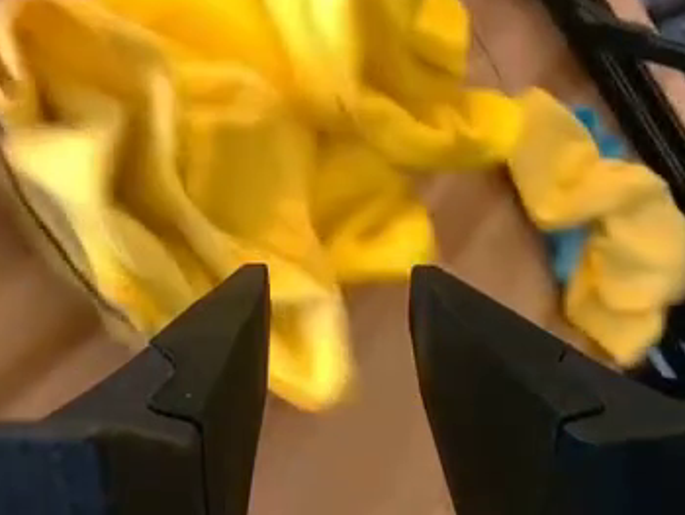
Input: Which way does the yellow cloth located at (228, 94) travel if it's shoved inward, toward the photo's middle, left or right?
Output: right
Input: If the robot turned its wrist camera as little as possible so that the yellow cloth located at (228, 94) ended up dead centre, would it turn right or left?
Output: left
